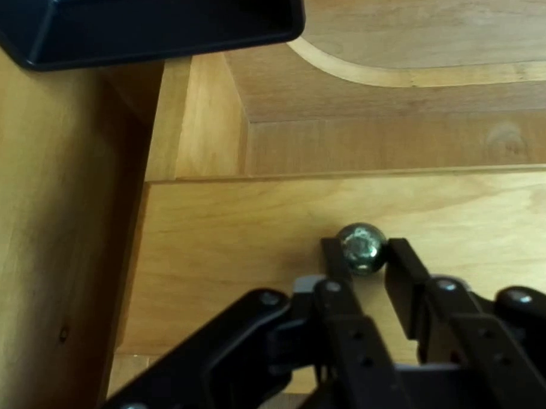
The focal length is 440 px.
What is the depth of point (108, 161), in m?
0.351
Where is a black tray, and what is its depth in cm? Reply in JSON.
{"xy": [165, 45], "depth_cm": 25.1}
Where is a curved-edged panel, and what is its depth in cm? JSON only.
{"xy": [472, 36], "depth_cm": 32.4}
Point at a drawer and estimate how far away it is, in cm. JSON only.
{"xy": [237, 234], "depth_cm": 19.6}
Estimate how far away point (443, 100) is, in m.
0.366
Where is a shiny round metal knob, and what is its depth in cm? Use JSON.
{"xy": [362, 247], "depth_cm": 16.8}
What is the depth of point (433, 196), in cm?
19.0
